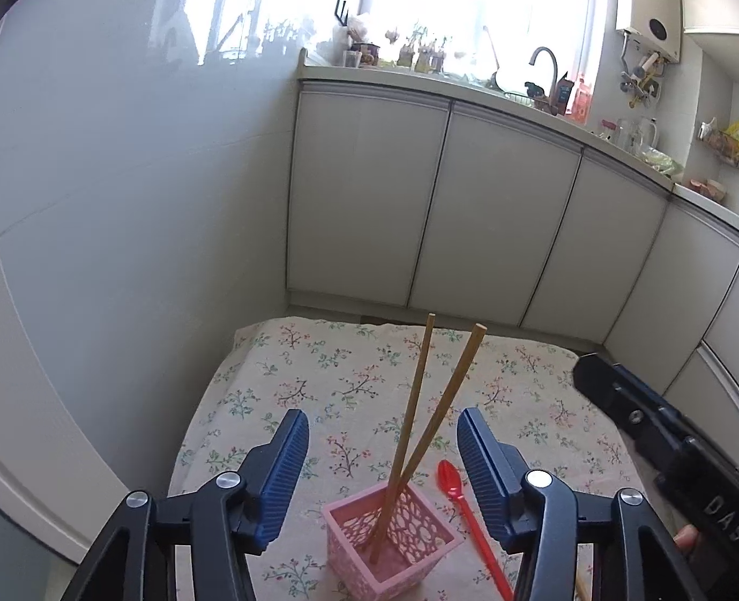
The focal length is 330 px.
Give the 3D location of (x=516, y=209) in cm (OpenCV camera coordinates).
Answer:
(41.8, -26.9, 86.4)

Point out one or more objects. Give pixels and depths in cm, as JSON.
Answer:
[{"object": "table", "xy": [303, 383], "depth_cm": 43.2}, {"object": "pink perforated holder", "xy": [391, 552], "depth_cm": 25.0}, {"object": "red spoon", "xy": [469, 517], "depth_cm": 28.5}]

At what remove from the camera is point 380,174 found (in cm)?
86.0

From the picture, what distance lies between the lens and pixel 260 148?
63.9 centimetres

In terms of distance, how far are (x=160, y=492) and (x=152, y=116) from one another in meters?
0.535

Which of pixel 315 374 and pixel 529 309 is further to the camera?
pixel 529 309

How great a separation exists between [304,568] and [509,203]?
3.088ft

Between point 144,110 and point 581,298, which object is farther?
point 581,298

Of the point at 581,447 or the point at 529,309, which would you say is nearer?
the point at 581,447

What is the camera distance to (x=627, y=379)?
0.104 metres

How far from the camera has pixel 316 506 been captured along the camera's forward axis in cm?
28.7

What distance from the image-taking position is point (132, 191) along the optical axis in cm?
29.8

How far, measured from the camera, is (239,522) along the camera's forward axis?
0.063 metres

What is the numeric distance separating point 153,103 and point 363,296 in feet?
2.798

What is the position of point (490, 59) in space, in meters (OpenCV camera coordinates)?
(0.506, -1.078, 1.101)

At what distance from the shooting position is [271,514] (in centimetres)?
7.2

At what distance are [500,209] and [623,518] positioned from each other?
3.061 ft

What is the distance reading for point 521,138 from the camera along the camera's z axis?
0.757 meters
